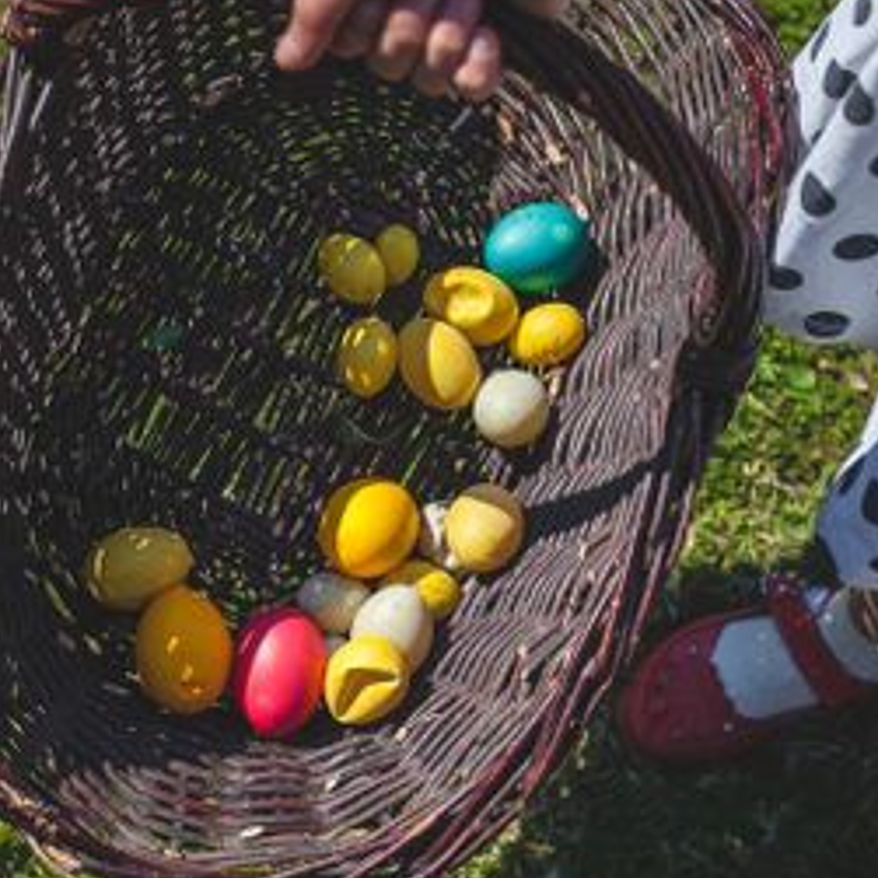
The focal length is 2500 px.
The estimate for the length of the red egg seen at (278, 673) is six centimetres.
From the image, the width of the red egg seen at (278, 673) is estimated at four centimetres.
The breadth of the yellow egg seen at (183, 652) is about four centimetres.
